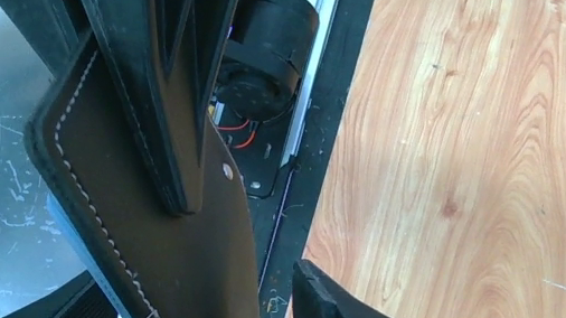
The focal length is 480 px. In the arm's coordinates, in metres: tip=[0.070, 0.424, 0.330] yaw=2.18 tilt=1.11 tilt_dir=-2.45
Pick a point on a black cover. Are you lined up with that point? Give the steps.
Black cover: pixel (176, 260)
Where the gripper would land if lowered vertically: (206, 269)
Gap right in the image ≈ -0.001 m
Gap up in the image ≈ -0.001 m
Image right, in the arm's axes = (cos(yaw), sin(yaw)) = (cos(2.18), sin(2.18)) = (-0.572, 0.820)
Image up, in the arm's axes = (-sin(yaw), cos(yaw)) = (-0.820, -0.572)
Move = gap right * image right + gap up * image up = -0.001 * (-0.572, 0.820) + (-0.001) * (-0.820, -0.572) = (0.001, 0.000) m
Target = tip + move = (0.070, 0.424) + (0.001, 0.000) = (0.071, 0.424) m
Length of the move = sqrt(0.001^2 + 0.000^2) = 0.001 m
Lined up (within 0.02 m)? 0.001 < 0.02, so yes
